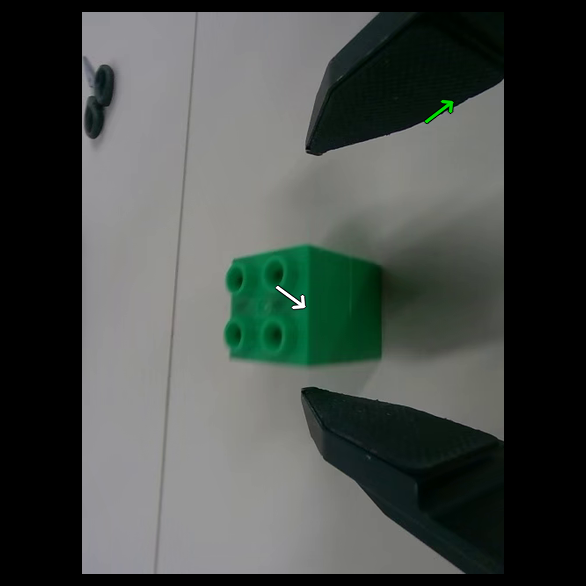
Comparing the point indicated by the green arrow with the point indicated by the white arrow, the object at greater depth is the point indicated by the white arrow.
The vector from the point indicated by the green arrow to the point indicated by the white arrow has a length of 59 mm.
